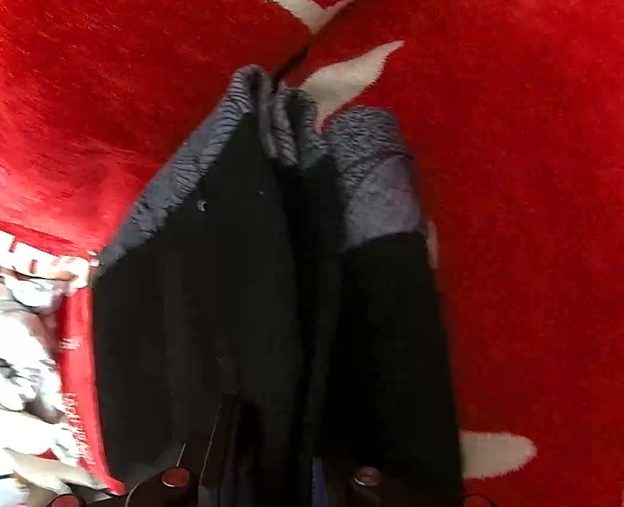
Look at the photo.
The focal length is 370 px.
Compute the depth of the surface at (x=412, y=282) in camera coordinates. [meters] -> ~0.115 m
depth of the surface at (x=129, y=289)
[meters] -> ~0.217 m
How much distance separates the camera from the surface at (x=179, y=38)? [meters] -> ~0.168 m
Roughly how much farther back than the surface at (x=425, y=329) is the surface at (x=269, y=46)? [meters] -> ~0.064 m
